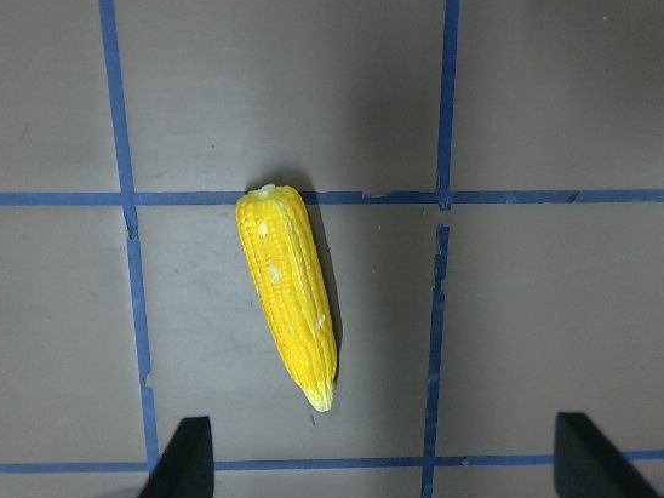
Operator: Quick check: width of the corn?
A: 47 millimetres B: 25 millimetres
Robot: A
